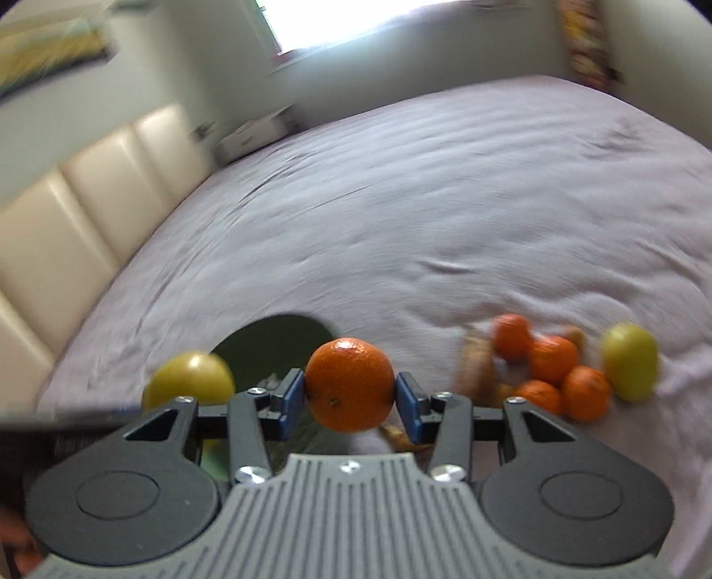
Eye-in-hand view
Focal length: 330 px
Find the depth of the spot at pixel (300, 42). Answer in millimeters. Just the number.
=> 1825
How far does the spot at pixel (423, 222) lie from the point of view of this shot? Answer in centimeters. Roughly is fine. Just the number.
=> 53
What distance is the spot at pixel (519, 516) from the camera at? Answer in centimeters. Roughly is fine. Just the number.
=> 4
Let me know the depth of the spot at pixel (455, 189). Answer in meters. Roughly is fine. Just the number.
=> 0.57
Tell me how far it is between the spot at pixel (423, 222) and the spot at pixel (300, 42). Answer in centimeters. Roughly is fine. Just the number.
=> 218
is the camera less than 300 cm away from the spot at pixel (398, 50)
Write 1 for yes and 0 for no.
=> 1
